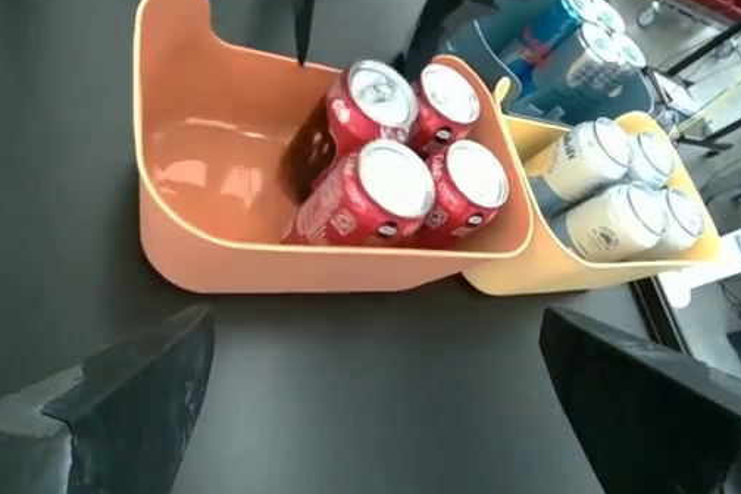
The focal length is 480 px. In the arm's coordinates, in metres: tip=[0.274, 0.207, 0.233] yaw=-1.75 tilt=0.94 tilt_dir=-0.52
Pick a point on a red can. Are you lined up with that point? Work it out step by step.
Red can: at (363, 209)
Where the gripper would land if lowered vertically: (193, 439)
Gap right in the image ≈ 0.066 m
Gap up in the image ≈ 0.124 m
Image right, in the arm's axes = (cos(yaw), sin(yaw)) = (cos(-1.75), sin(-1.75)) = (-0.178, -0.984)
Image up, in the arm's axes = (-sin(yaw), cos(yaw)) = (0.984, -0.178)
Move = gap right · image right + gap up · image up = 0.066 · (-0.178, -0.984) + 0.124 · (0.984, -0.178) = (0.110, -0.087) m
Target = tip + move = (0.274, 0.207) + (0.110, -0.087) = (0.384, 0.120) m
Distance to move = √(0.110² + (-0.087)²) = 0.140 m
Lined up (within 0.02 m)? 0.140 ≥ 0.02, so no
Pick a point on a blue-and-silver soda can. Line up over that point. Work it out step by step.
Blue-and-silver soda can: at (582, 163)
Where the gripper would land if lowered vertically: (193, 439)
Gap right in the image ≈ 0.308 m
Gap up in the image ≈ 0.250 m
Image right, in the arm's axes = (cos(yaw), sin(yaw)) = (cos(-1.75), sin(-1.75)) = (-0.178, -0.984)
Image up, in the arm's axes = (-sin(yaw), cos(yaw)) = (0.984, -0.178)
Move = gap right · image right + gap up · image up = 0.308 · (-0.178, -0.984) + 0.250 · (0.984, -0.178) = (0.191, -0.348) m
Target = tip + move = (0.274, 0.207) + (0.191, -0.348) = (0.465, -0.141) m
Distance to move = √(0.191² + (-0.348)²) = 0.397 m
Lined up before moving (within 0.02 m)? 0.397 ≥ 0.02, so no
